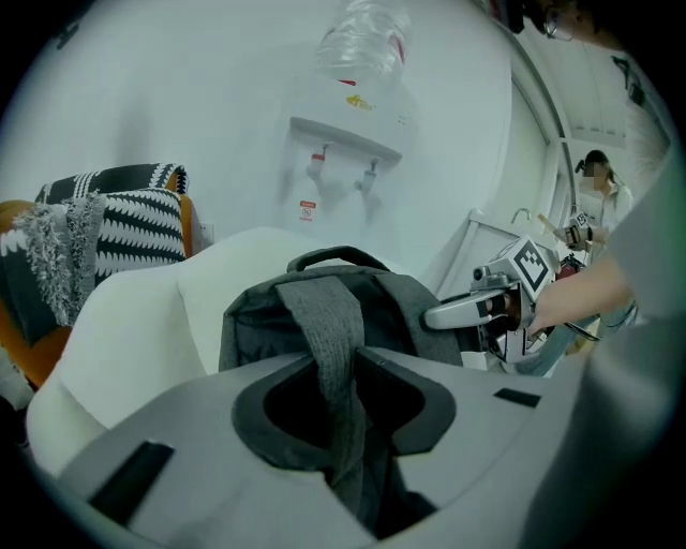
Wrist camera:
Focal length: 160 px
Tell me which of pixel 423,248 and pixel 307,121 is more distant from the lens.
pixel 423,248
what depth is pixel 318,124 at
10 in
Not the pixel distance, the real one: how far is pixel 307,121 from pixel 253,159?
15 in
camera to pixel 307,152 distance pls
11 in
Along the viewing direction, how far away is pixel 475,165?
27 in
From the viewpoint of this shot, is pixel 253,159 under 10 in away? Yes or no?
no
What's the distance from my viewpoint to pixel 360,162?
12 in
distance pixel 360,162 and pixel 307,152
5 in
